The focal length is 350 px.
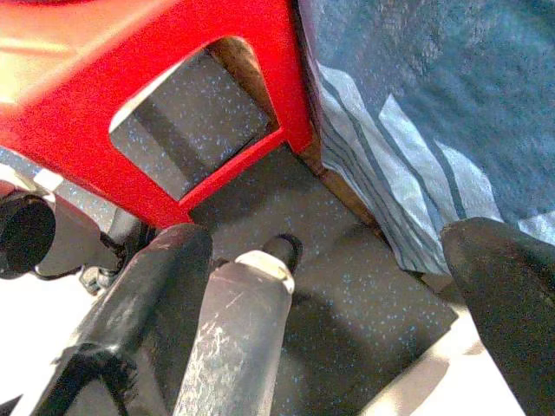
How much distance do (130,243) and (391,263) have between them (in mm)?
445

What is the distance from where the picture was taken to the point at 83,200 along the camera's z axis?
65.4 centimetres

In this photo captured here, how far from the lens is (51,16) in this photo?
258 millimetres

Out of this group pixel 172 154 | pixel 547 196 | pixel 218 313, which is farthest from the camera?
pixel 172 154

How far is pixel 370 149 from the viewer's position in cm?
35.7

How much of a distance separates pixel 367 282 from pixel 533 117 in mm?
469

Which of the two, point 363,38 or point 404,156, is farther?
point 404,156

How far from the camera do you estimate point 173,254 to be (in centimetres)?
7.5

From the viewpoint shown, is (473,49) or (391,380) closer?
(473,49)

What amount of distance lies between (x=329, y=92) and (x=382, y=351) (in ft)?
1.517

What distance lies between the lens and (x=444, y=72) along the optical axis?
0.206m

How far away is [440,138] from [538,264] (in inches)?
8.14

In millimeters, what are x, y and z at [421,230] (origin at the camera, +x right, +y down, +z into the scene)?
(158, 28, 383)

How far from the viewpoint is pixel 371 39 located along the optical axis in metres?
0.244

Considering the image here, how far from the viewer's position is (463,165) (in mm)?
252

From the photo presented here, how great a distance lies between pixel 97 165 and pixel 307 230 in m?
0.379

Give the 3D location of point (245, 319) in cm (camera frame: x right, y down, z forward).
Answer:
(-1.6, 5.7, 17.3)

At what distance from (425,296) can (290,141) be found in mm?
352

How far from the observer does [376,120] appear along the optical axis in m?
0.305

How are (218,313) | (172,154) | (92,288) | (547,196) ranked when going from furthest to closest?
(172,154) > (92,288) > (547,196) > (218,313)

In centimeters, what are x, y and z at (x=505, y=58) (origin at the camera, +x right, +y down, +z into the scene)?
(11.0, -7.1, 16.9)

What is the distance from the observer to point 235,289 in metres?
0.203

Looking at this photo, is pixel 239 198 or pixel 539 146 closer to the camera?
pixel 539 146
